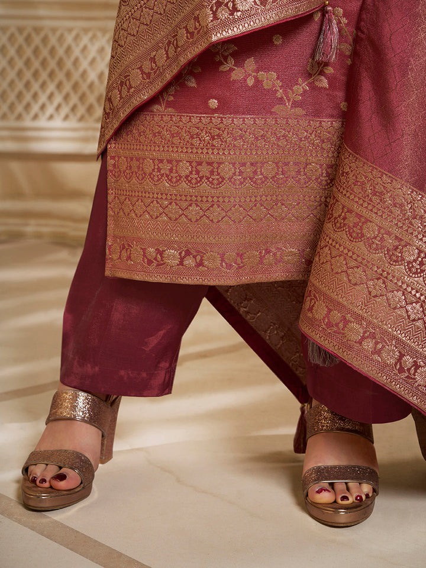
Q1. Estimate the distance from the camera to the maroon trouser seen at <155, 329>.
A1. It's 1.48m away.

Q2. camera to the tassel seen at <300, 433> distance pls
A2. That's 1.60m.

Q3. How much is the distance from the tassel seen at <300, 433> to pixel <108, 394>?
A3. About 0.30m, straight-line.

